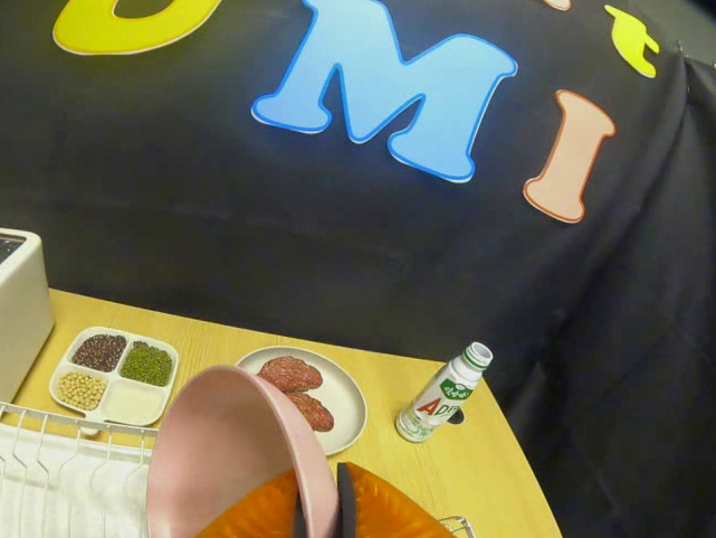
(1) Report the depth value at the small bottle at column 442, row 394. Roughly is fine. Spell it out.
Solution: Forty-six centimetres.
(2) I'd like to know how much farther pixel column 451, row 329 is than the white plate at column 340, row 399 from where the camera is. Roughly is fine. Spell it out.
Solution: Twenty-two centimetres.
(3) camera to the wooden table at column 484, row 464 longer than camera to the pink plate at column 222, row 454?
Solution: Yes.
